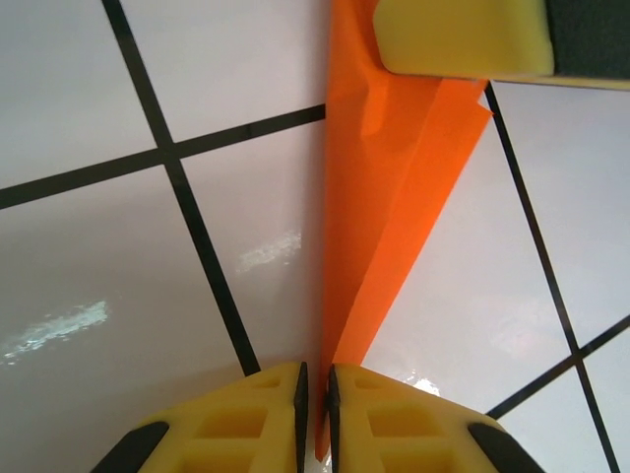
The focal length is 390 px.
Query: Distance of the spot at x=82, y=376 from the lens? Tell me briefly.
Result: Around 8.1 centimetres.
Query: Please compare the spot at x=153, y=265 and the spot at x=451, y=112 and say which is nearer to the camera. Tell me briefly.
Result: The spot at x=153, y=265 is closer to the camera.
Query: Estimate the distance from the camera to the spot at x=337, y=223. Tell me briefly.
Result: It's 10.0 centimetres away.
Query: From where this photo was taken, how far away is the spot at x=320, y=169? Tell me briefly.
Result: Its depth is about 10.3 centimetres.
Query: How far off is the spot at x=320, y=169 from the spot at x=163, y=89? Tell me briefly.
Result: Close to 4.2 centimetres.
